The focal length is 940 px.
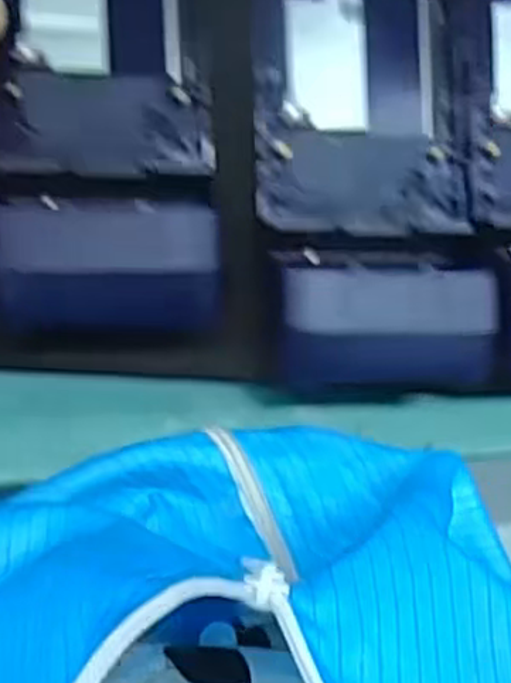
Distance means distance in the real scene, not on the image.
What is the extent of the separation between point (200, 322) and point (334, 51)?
0.129m

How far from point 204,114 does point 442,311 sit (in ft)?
0.400

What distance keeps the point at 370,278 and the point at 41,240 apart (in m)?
0.112

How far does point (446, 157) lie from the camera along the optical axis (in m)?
0.391

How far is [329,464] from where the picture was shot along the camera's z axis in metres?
0.338

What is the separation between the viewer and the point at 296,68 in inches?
15.34

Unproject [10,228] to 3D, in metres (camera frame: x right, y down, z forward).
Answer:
(-0.080, -0.035, 0.318)

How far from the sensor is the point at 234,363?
0.353 meters

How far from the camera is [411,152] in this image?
39.0 centimetres

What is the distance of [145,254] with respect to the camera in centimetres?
33.0

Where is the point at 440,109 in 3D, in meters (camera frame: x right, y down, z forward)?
(0.074, -0.090, 0.396)

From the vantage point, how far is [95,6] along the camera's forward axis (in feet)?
1.263

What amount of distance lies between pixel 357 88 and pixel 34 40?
12.5cm

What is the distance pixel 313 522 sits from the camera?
32.3cm

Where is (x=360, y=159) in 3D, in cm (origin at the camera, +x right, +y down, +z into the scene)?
(4.1, -6.9, 38.7)

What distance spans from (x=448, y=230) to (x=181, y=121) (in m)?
0.110

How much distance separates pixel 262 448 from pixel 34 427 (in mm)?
99

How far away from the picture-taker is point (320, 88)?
0.389m
